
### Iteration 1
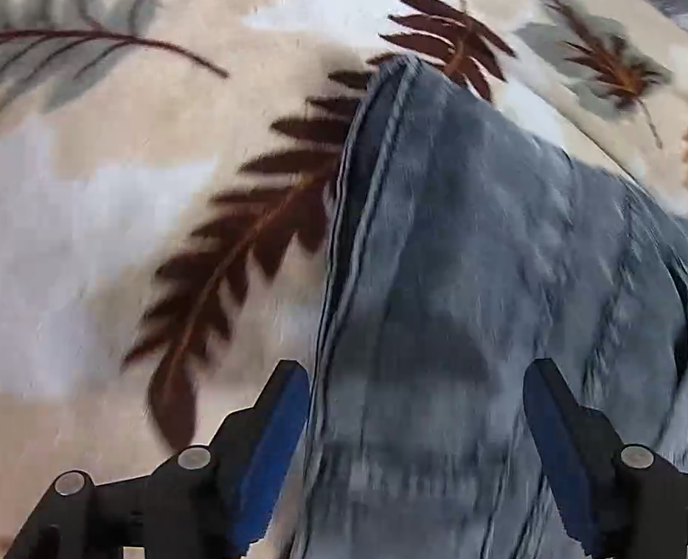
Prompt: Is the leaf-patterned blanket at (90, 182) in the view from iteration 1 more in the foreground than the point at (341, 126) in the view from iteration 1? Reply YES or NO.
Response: YES.

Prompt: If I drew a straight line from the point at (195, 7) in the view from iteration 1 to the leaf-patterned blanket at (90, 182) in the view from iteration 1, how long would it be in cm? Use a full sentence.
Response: The straight-line distance between the point at (195, 7) in the view from iteration 1 and the leaf-patterned blanket at (90, 182) in the view from iteration 1 is 6.9 centimeters.


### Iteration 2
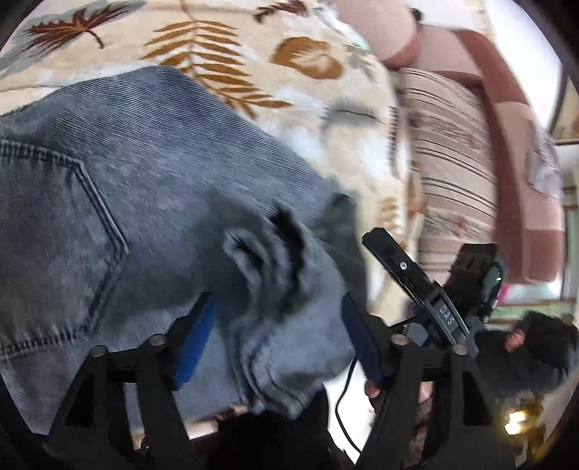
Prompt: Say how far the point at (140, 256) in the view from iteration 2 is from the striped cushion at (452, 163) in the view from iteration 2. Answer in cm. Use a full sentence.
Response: The estimated distance from the striped cushion at (452, 163) in the view from iteration 2 to the point at (140, 256) in the view from iteration 2 is 60.5 centimeters.

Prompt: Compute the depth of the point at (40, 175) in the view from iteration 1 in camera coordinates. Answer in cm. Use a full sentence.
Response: The range from the camera to the point at (40, 175) in the view from iteration 1 is 11.1 centimeters.


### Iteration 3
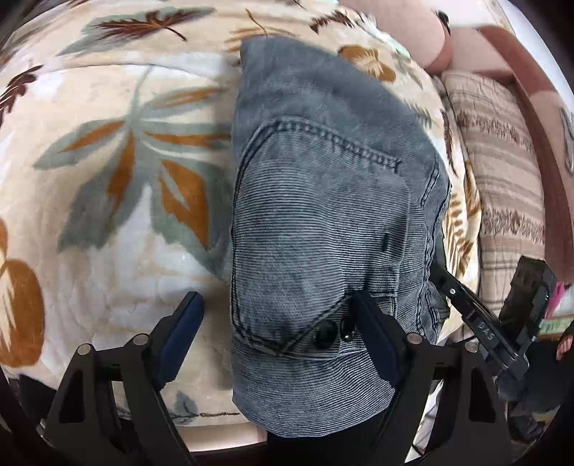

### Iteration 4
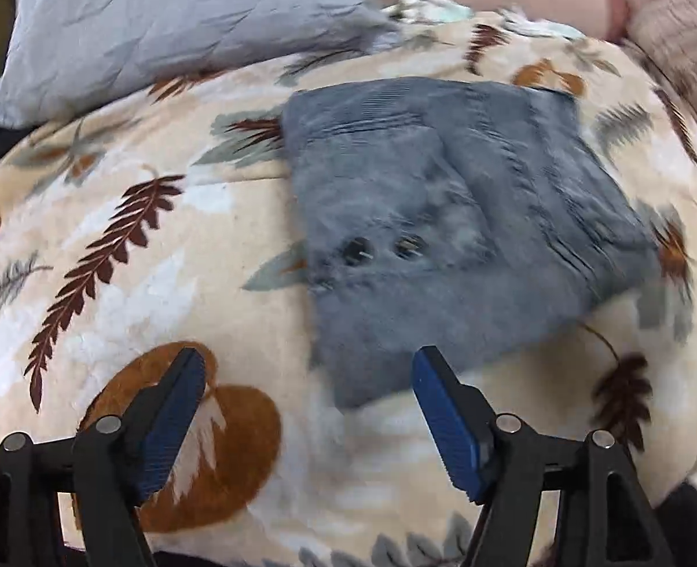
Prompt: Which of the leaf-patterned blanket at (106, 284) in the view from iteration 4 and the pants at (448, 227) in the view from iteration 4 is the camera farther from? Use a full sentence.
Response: Between the leaf-patterned blanket at (106, 284) in the view from iteration 4 and the pants at (448, 227) in the view from iteration 4, the one lying at greater depth is the leaf-patterned blanket.

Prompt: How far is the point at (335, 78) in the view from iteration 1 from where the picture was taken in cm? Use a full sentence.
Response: Looking through the camera, the point at (335, 78) in the view from iteration 1 is about 15.1 centimeters away.

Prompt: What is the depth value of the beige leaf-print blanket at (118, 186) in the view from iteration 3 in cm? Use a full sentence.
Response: Looking through the camera, the beige leaf-print blanket at (118, 186) in the view from iteration 3 is about 10.2 centimeters away.

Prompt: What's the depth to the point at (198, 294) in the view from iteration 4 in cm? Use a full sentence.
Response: The distance from the camera to the point at (198, 294) in the view from iteration 4 comes out to 21.0 centimeters.

